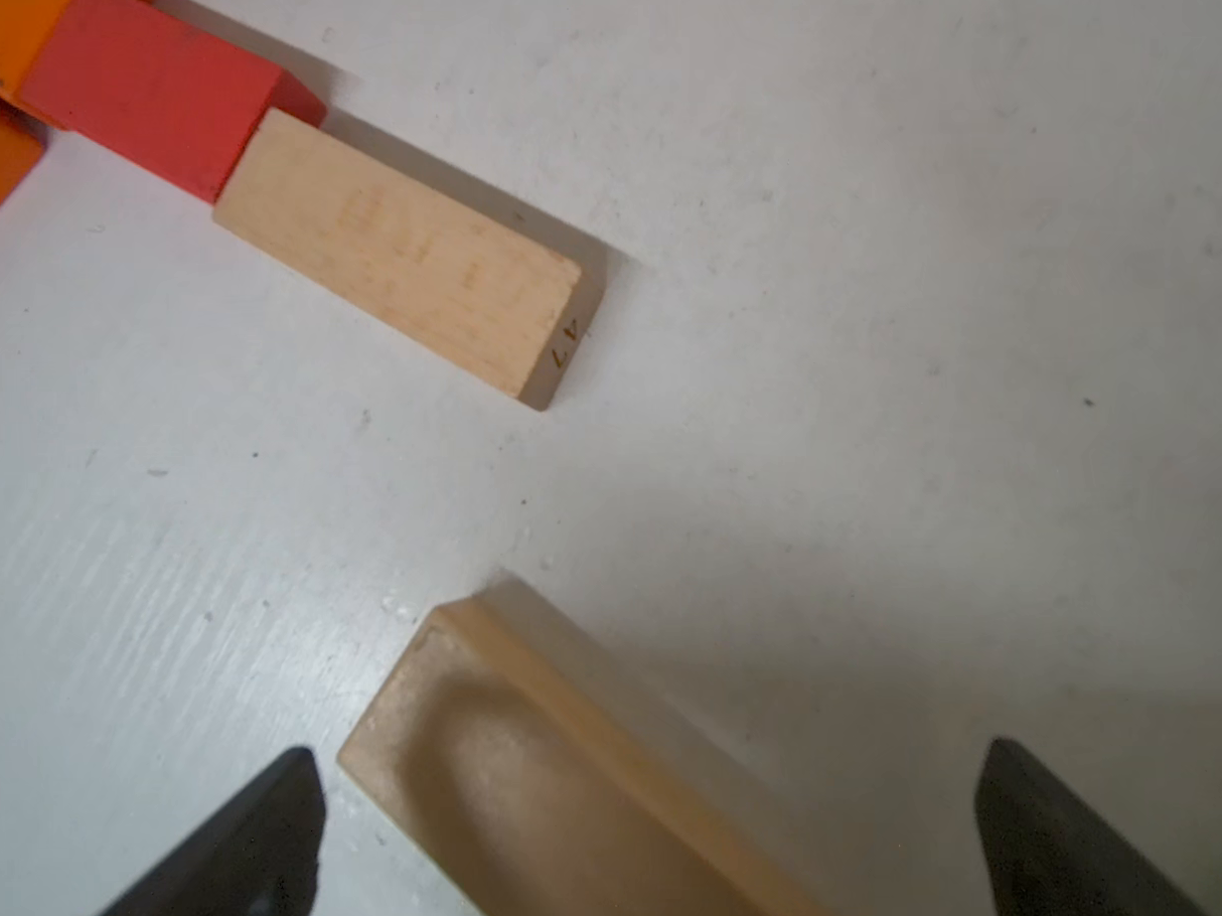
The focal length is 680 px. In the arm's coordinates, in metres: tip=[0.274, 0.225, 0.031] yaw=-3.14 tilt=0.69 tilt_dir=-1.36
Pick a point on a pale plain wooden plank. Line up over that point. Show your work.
Pale plain wooden plank: at (573, 816)
Spot straight below the gripper: (645, 769)
Error right in the image ≈ -0.011 m
Error up in the image ≈ -0.007 m
Image right, in the arm's axes = (cos(yaw), sin(yaw)) = (cos(-3.14), sin(-3.14)) = (-1.000, -0.002)
Image up, in the arm's axes = (-sin(yaw), cos(yaw)) = (0.002, -1.000)
Move = error right · image right + error up · image up = -0.011 · (-1.000, -0.002) + (-0.007) · (0.002, -1.000) = (0.011, 0.007) m
Goal = tip + move = (0.274, 0.225) + (0.011, 0.007) = (0.285, 0.232) m
Distance to move = √(0.011² + 0.007²) = 0.013 m
Already lined up (within 0.02 m)? 0.013 < 0.02, so yes
